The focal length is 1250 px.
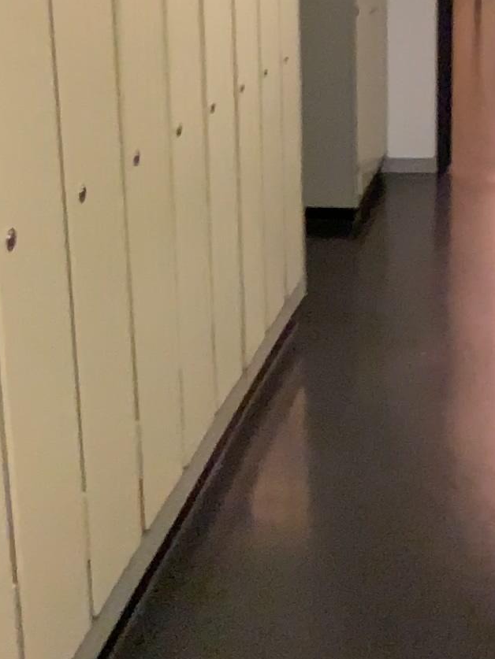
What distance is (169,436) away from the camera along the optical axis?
281cm

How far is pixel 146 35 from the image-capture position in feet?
7.89

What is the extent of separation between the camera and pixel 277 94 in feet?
12.1

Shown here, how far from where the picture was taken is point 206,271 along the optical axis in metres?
3.01

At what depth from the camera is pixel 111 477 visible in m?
2.38

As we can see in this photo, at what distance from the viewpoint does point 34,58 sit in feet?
6.21

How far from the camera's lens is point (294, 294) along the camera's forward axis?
4.19m

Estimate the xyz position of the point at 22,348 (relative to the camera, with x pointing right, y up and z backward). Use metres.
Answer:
(-0.34, -0.03, -1.89)

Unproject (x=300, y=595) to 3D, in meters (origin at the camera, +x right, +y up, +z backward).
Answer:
(0.11, -0.57, -2.73)

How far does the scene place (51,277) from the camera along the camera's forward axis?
1987mm

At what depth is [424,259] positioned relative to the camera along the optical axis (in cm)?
493
